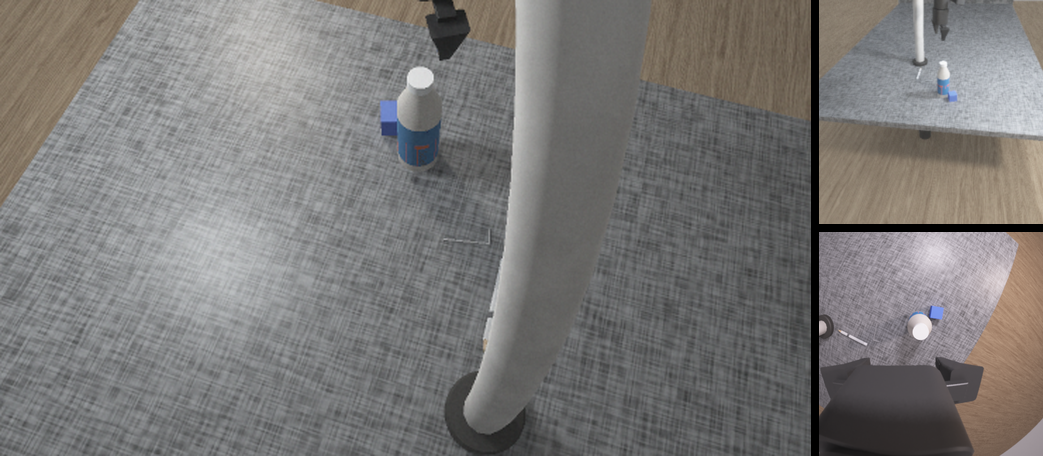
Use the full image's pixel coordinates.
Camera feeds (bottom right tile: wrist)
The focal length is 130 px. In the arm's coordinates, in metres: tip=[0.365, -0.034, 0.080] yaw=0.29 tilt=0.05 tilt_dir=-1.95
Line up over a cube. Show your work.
Cube: pixel (935, 312)
Going straight down, the gripper lands at: (908, 330)
Offset right in the image ~ 0.075 m
Offset up in the image ~ 0.034 m
Image right, in the arm's axes = (cos(yaw), sin(yaw)) = (cos(0.29), sin(0.29)) = (0.958, 0.286)
Image up, in the arm's axes = (-sin(yaw), cos(yaw)) = (-0.286, 0.958)
Move = offset right * image right + offset up * image up = 0.075 * (0.958, 0.286) + 0.034 * (-0.286, 0.958) = (0.062, 0.054) m
New position = tip + move = (0.365, -0.034) + (0.062, 0.054) = (0.427, 0.020) m
Length of the move = sqrt(0.062**2 + 0.054**2) = 0.082 m
Lined up already (within 0.02 m)? 0.082 >= 0.02, so no
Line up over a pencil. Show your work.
Pencil: pixel (853, 338)
Going straight down, the gripper lands at: (908, 330)
Offset right in the image ~ -0.194 m
Offset up in the image ~ -0.046 m
Image right, in the arm's axes = (cos(yaw), sin(yaw)) = (cos(0.29), sin(0.29)) = (0.958, 0.286)
Image up, in the arm's axes = (-sin(yaw), cos(yaw)) = (-0.286, 0.958)
Move = offset right * image right + offset up * image up = -0.194 * (0.958, 0.286) + (-0.046) * (-0.286, 0.958) = (-0.173, -0.100) m
New position = tip + move = (0.365, -0.034) + (-0.173, -0.100) = (0.192, -0.134) m
Length of the move = sqrt((-0.173)**2 + (-0.100)**2) = 0.200 m
Lined up already (within 0.02 m)? 0.200 >= 0.02, so no
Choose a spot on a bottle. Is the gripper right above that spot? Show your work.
Bottle: pixel (920, 328)
Going straight down, the gripper lands at: (908, 330)
Offset right in the image ~ 0.023 m
Offset up in the image ~ 0.015 m
Image right, in the arm's axes = (cos(yaw), sin(yaw)) = (cos(0.29), sin(0.29)) = (0.958, 0.286)
Image up, in the arm's axes = (-sin(yaw), cos(yaw)) = (-0.286, 0.958)
Move = offset right * image right + offset up * image up = 0.023 * (0.958, 0.286) + 0.015 * (-0.286, 0.958) = (0.018, 0.021) m
New position = tip + move = (0.365, -0.034) + (0.018, 0.021) = (0.383, -0.013) m
Length of the move = sqrt(0.018**2 + 0.021**2) = 0.028 m
Lined up (within 0.02 m)? 0.028 >= 0.02, so no
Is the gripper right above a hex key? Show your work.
Hex key: pixel (874, 334)
Going straight down, the gripper lands at: (908, 330)
Offset right in the image ~ -0.117 m
Offset up in the image ~ -0.037 m
Image right, in the arm's axes = (cos(yaw), sin(yaw)) = (cos(0.29), sin(0.29)) = (0.958, 0.286)
Image up, in the arm's axes = (-sin(yaw), cos(yaw)) = (-0.286, 0.958)
Move = offset right * image right + offset up * image up = -0.117 * (0.958, 0.286) + (-0.037) * (-0.286, 0.958) = (-0.102, -0.069) m
New position = tip + move = (0.365, -0.034) + (-0.102, -0.069) = (0.263, -0.103) m
Length of the move = sqrt((-0.102)**2 + (-0.069)**2) = 0.123 m
Lined up (within 0.02 m)? 0.123 >= 0.02, so no
